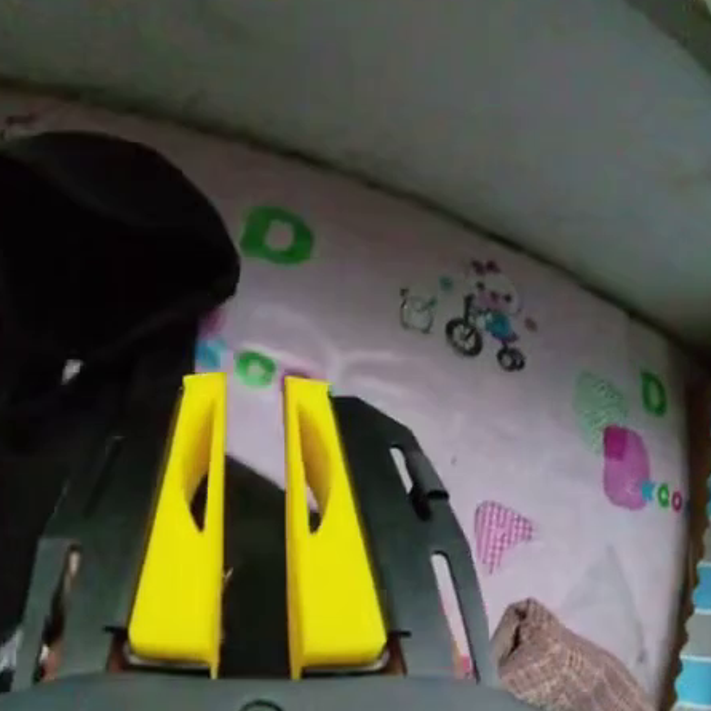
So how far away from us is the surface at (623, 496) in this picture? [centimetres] 56.1 centimetres
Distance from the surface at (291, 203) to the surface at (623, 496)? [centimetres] 58.2 centimetres
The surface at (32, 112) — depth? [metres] 0.405 metres
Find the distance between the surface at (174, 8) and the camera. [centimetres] 33.9 centimetres
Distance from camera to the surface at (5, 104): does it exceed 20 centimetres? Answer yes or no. yes
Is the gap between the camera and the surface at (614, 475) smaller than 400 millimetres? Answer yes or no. no
